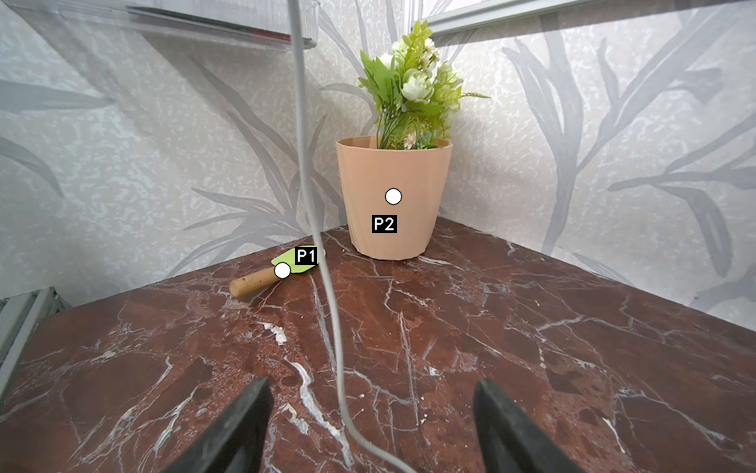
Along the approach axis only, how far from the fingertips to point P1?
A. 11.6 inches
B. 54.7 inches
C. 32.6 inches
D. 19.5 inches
A
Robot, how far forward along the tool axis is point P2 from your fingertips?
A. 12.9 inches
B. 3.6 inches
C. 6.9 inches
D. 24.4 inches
A
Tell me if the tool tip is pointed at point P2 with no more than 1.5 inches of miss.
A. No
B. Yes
A
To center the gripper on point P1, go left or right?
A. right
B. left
B
